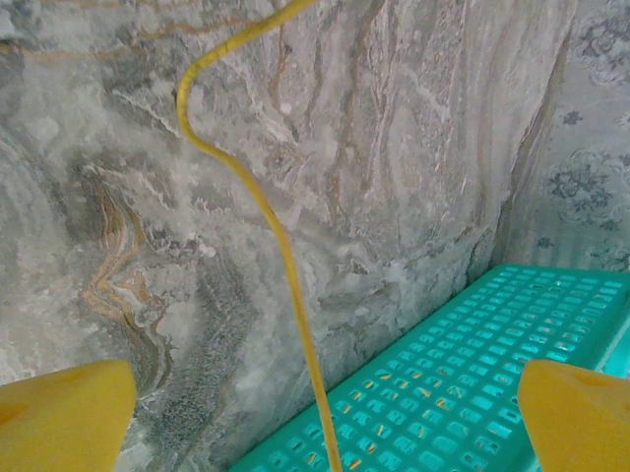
The surface at x=595, y=94 or the surface at x=3, y=219: which one is farther away from the camera? Use a full sentence.
Answer: Comparing the surface at x=595, y=94 with the surface at x=3, y=219, the object at greater depth is the surface at x=595, y=94.
The surface at x=261, y=430 or the surface at x=244, y=328: which one is farther away from the camera? Use a full sentence.
Answer: Comparing the surface at x=261, y=430 with the surface at x=244, y=328, the object at greater depth is the surface at x=261, y=430.
The surface at x=17, y=213 or the surface at x=338, y=446: which one is farther away from the camera? Use a full sentence.
Answer: Comparing the surface at x=17, y=213 with the surface at x=338, y=446, the object at greater depth is the surface at x=338, y=446.
Report the depth value at the surface at x=26, y=351. (Unit: meters) Use a full sentence.
Answer: In this image, the depth of the surface at x=26, y=351 is roughly 0.116 metres.
distance from the surface at x=338, y=446 to the surface at x=26, y=351 in meters? Use a full sentence.
Answer: Going straight from the surface at x=338, y=446 to the surface at x=26, y=351 covers 0.131 metres.
